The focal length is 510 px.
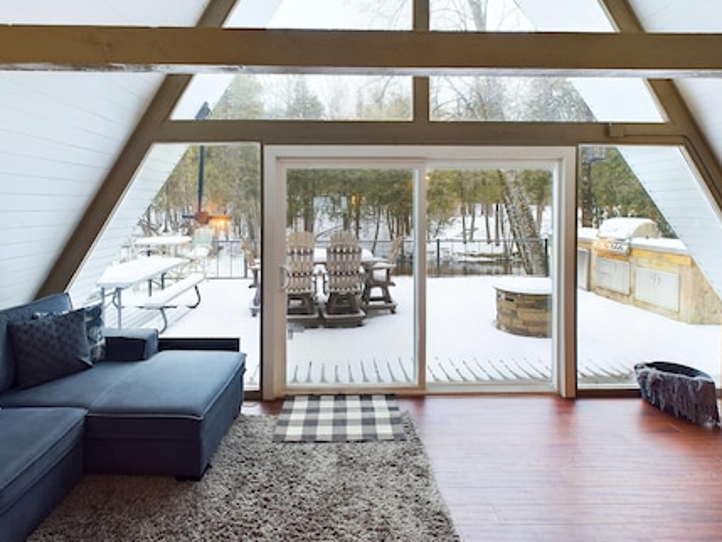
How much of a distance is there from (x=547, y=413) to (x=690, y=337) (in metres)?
1.56

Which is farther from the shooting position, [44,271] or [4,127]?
[44,271]

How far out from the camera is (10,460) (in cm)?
200

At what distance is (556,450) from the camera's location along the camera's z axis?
312 cm

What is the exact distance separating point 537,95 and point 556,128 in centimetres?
29

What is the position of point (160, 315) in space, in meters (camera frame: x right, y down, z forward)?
(-1.64, 0.37, 4.14)

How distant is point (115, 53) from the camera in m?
2.01

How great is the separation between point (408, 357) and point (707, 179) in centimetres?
251

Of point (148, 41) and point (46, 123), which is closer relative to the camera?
point (148, 41)

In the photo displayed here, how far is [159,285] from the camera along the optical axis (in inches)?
158

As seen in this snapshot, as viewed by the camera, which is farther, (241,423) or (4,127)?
(241,423)

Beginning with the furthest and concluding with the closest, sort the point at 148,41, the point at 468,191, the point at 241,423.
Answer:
the point at 468,191, the point at 241,423, the point at 148,41

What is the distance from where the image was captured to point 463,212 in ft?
13.6

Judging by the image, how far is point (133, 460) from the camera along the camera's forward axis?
8.58ft

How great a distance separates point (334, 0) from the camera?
375cm

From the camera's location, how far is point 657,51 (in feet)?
7.29

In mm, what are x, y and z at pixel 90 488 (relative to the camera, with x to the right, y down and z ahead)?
(-1366, 1097, 2518)

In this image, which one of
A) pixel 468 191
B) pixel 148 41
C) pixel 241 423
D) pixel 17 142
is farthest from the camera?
pixel 468 191

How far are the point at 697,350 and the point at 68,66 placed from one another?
480 cm

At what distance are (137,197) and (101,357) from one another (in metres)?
1.22

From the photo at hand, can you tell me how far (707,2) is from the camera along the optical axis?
3.00 m

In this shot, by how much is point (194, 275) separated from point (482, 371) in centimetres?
249

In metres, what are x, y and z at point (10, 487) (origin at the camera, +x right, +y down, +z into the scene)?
(-1.35, 0.84, 1.92)
